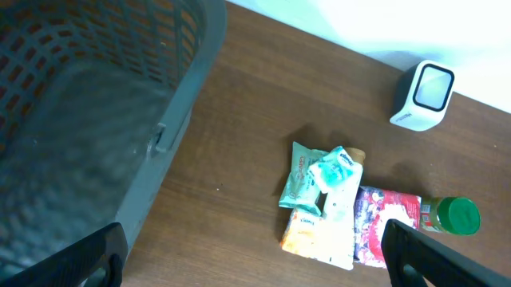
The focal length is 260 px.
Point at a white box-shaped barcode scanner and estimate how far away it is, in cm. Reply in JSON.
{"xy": [425, 84], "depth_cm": 51.0}
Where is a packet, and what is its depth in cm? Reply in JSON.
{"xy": [300, 194], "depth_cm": 46.0}
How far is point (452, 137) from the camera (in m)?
0.591
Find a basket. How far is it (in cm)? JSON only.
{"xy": [107, 60], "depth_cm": 44.2}
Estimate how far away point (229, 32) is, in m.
0.546
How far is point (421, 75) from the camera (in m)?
0.508
